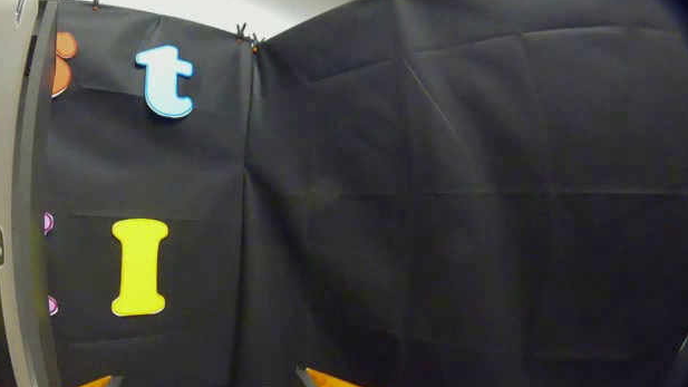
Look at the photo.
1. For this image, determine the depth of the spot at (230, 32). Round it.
The camera is separated from the spot at (230, 32) by 107 centimetres.
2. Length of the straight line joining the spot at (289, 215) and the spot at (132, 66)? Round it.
As the crow flies, the spot at (289, 215) to the spot at (132, 66) is 68 centimetres.
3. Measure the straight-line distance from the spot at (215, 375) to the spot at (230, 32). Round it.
The distance of the spot at (215, 375) from the spot at (230, 32) is about 135 centimetres.
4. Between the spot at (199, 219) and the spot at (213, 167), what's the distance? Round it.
The vector from the spot at (199, 219) to the spot at (213, 167) has a length of 18 centimetres.
